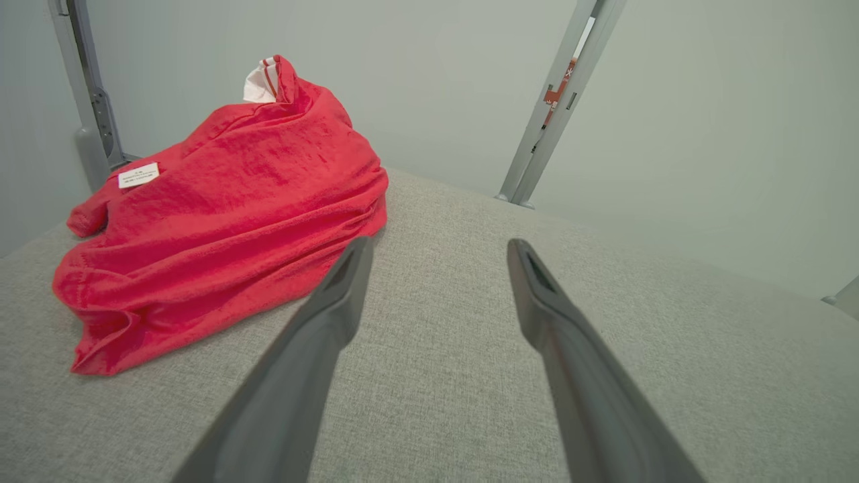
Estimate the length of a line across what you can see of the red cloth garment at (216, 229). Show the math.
True size ≈ 22.8 cm
Edges: (84, 325), (353, 130)
Apparent size = √((353 − 84)² + (325 − 130)²) = 332 px
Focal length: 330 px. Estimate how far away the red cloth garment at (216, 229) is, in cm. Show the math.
Depth = focal length × true size ÷ apparent size = 330 × 22.8 ÷ 332 = 22.7 cm
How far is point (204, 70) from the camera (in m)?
0.686
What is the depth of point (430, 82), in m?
0.665
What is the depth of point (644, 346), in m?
0.279
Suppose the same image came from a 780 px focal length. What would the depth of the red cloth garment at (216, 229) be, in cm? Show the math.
Depth = focal length × true size ÷ apparent size = 780 × 22.8 ÷ 332 = 53.6 cm
